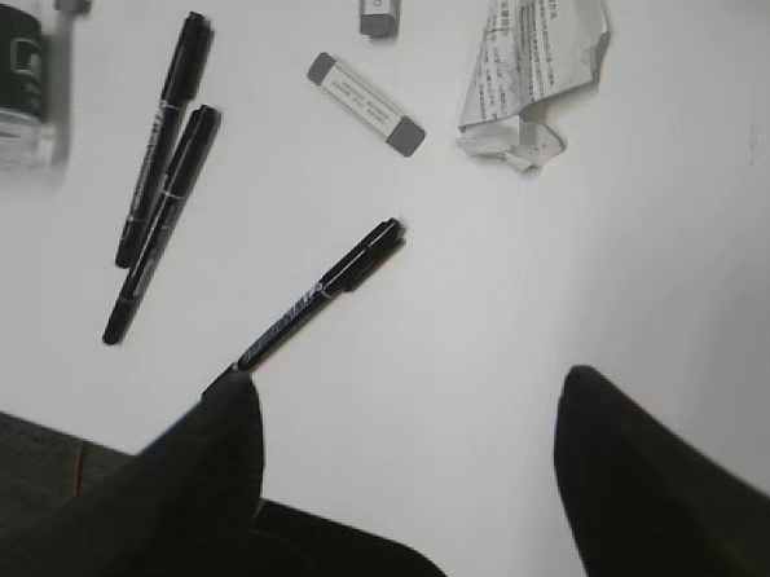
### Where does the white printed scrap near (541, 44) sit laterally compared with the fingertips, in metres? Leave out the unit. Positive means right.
0.058

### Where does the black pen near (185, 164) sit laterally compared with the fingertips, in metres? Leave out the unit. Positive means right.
-0.112

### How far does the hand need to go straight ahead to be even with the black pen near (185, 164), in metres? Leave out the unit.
0.229

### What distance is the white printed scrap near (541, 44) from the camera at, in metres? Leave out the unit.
0.263

